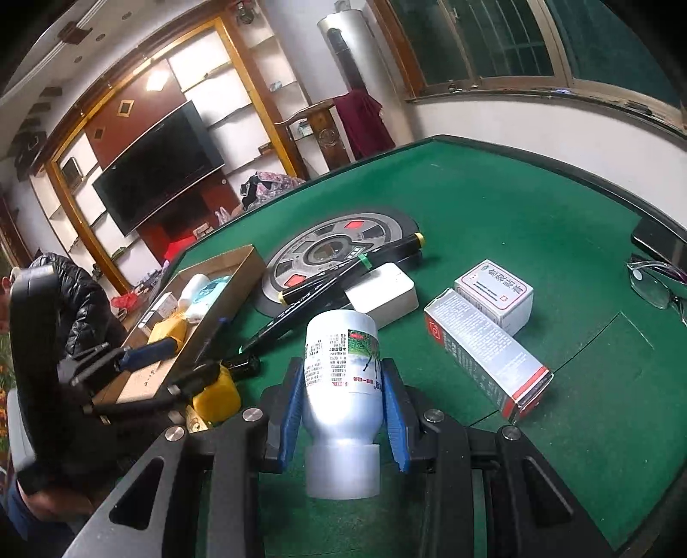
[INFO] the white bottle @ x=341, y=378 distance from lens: 9.6 centimetres.
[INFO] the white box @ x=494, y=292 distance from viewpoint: 14.5 centimetres.
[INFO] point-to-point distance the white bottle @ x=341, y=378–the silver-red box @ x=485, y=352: 8.5 centimetres.
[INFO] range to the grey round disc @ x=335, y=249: 33.1 centimetres.
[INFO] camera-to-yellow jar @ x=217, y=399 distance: 17.6 centimetres.
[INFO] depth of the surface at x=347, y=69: 135.0 centimetres.
